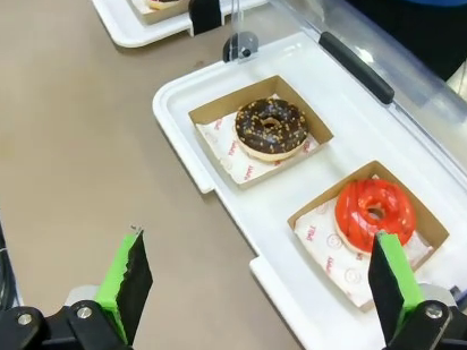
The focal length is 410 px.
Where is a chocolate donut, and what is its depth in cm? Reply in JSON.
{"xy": [271, 127], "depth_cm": 51.3}
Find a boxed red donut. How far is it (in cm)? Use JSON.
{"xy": [345, 265], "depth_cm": 43.1}
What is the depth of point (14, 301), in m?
0.525
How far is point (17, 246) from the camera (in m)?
0.439
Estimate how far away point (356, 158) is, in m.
0.523
